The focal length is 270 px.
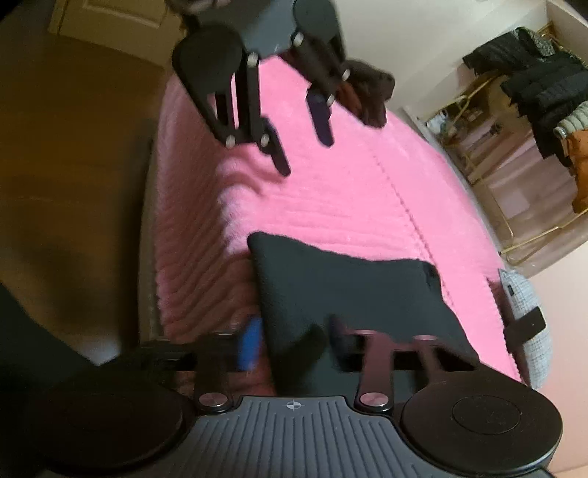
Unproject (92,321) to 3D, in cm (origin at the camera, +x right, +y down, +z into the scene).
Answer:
(-46.9, 14.9, 48.8)

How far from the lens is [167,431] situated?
0.141 ft

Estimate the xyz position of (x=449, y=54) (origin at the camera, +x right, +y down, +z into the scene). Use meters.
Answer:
(1.168, -1.550, 1.439)

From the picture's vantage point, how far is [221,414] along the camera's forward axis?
52mm

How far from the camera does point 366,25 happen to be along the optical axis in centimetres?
134.1

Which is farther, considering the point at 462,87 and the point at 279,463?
the point at 462,87

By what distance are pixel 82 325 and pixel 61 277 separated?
13.4 centimetres

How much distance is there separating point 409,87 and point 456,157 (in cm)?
71.4

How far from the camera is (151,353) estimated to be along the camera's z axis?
0.248ft

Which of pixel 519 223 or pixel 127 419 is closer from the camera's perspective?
pixel 127 419

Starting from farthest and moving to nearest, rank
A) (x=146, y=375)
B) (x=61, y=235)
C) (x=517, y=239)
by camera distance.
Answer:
(x=517, y=239) → (x=61, y=235) → (x=146, y=375)

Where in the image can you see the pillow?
(537, 355)

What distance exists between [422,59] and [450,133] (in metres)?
0.701

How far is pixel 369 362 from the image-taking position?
0.250ft

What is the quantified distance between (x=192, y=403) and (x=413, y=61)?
2.306 m

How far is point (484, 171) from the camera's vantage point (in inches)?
68.64

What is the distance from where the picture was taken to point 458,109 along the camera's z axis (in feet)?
5.896

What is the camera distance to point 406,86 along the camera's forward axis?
1744mm
